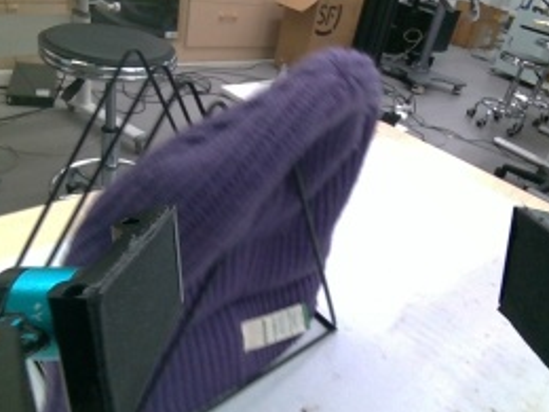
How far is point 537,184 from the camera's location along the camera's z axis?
7.779 ft

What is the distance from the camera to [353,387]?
0.326 metres

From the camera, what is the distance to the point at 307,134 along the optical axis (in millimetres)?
213

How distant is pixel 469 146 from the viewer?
2697 millimetres

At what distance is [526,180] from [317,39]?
1.581 metres

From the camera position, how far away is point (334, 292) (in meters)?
0.407

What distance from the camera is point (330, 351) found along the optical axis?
0.350m

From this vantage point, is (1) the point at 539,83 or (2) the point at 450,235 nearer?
(2) the point at 450,235

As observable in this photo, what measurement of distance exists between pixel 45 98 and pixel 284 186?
84.18 inches

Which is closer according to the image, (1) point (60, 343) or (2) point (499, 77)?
(1) point (60, 343)

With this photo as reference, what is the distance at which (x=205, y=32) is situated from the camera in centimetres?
297.6

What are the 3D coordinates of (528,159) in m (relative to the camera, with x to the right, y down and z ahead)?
(1.512, -0.276, 2.639)

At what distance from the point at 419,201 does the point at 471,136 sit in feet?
8.338

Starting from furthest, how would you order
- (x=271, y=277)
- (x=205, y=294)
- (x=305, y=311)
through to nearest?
(x=305, y=311) > (x=271, y=277) > (x=205, y=294)

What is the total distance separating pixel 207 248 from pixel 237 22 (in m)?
3.143

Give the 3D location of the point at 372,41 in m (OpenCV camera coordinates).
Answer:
(0.323, -0.539, 1.489)

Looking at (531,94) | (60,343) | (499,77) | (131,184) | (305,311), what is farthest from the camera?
(499,77)

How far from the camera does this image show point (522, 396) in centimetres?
34.5

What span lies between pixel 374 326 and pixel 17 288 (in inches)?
13.44

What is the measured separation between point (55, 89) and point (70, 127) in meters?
0.290

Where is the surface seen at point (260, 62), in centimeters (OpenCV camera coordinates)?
(-9.3, -103.4, 332.3)

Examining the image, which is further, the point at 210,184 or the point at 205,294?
the point at 205,294

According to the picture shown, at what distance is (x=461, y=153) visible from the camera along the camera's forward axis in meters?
2.575
